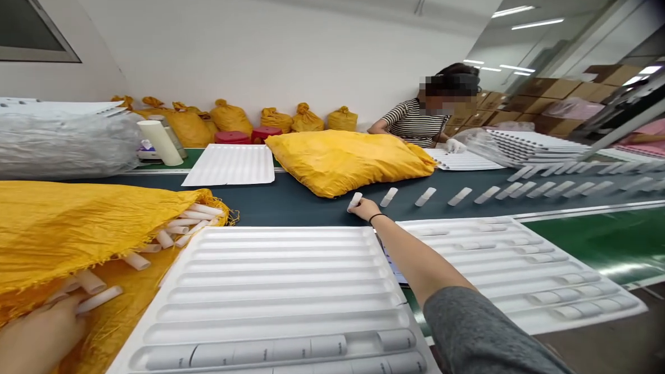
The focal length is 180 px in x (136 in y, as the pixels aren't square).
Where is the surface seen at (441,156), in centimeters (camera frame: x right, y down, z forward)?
(65.3, -24.8, 115.3)

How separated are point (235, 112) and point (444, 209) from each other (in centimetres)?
223.0

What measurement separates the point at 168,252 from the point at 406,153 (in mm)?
863

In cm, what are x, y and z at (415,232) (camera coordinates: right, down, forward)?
(22.3, 16.6, 51.9)

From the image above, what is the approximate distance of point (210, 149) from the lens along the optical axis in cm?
78.2

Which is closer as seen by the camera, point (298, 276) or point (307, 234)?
point (298, 276)

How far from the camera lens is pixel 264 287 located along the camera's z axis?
0.33 meters

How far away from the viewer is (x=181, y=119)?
4.606ft

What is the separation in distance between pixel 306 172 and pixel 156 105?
7.386ft

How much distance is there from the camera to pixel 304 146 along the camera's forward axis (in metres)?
0.62

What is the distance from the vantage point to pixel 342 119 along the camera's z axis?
209.7 cm

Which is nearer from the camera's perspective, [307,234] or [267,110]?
[307,234]

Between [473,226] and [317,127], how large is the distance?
2.03 meters

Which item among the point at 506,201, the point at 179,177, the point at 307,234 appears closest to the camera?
the point at 307,234

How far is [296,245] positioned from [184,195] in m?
0.33

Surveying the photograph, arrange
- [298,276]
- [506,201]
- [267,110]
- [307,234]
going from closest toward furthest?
[298,276] → [307,234] → [506,201] → [267,110]

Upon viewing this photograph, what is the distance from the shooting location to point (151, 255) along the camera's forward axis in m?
0.35

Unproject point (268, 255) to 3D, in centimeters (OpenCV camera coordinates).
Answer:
(-14.1, 20.2, 37.9)

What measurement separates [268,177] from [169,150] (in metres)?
0.41

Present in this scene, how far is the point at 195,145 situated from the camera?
153.4 centimetres

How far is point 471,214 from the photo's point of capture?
731 millimetres

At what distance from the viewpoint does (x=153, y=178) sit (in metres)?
0.62

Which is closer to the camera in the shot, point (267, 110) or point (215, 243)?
point (215, 243)
